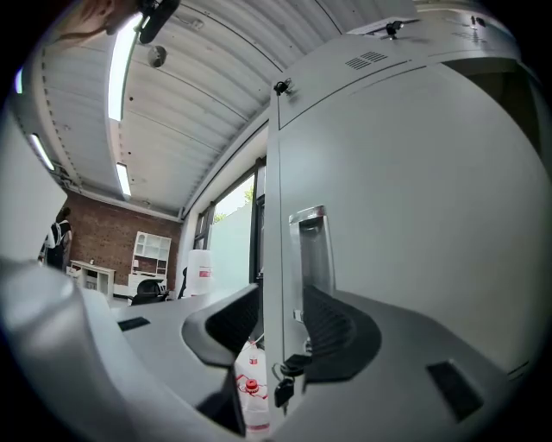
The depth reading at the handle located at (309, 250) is 0.4 ft.
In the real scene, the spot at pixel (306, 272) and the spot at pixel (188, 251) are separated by 12.1 ft, point to point.
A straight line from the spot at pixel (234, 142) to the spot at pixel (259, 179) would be 2.1 ft long.
